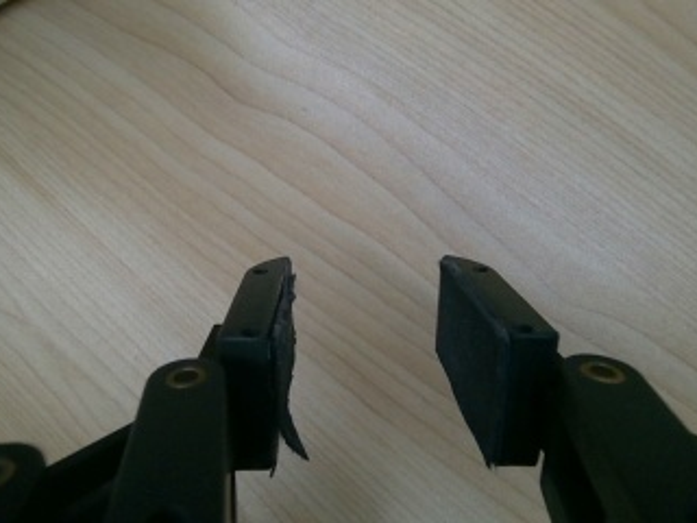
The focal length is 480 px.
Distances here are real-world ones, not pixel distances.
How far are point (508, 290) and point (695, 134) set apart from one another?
125 mm

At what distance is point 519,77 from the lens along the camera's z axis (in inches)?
6.48

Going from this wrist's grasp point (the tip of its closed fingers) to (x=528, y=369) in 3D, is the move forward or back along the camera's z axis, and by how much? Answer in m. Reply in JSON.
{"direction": "back", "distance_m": 0.041}

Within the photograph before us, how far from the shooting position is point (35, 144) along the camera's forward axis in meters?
0.164

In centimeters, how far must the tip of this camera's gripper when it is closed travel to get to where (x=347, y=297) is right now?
4.4

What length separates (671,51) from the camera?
16.5 centimetres

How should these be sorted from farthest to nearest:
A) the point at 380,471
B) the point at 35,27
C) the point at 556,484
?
1. the point at 35,27
2. the point at 380,471
3. the point at 556,484

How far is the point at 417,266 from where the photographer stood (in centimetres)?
15.7

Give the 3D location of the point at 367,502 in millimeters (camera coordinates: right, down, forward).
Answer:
(6, 75, 147)

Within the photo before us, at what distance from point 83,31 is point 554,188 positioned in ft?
0.581

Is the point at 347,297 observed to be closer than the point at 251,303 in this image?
No

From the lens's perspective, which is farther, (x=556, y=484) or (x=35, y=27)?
(x=35, y=27)

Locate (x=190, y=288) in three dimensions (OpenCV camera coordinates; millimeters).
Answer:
(-53, 9, 157)

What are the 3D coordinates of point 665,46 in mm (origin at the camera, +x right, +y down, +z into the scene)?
(108, -73, 165)

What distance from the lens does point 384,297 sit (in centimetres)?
15.5

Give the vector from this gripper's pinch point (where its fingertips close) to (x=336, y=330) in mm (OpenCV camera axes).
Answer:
(-8, 16, 42)

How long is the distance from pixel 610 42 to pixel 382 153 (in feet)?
0.288

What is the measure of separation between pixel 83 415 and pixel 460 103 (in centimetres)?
16.4

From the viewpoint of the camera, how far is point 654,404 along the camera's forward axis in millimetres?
63

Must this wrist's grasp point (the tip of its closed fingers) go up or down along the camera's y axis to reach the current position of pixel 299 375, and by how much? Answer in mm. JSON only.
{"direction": "down", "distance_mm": 30}

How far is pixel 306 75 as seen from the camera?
166mm

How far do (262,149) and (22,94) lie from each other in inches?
3.62

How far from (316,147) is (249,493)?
0.378ft

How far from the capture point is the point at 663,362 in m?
0.152

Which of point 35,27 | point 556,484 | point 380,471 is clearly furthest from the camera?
point 35,27

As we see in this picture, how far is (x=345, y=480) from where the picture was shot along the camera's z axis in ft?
0.486

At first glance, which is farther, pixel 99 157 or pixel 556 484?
pixel 99 157
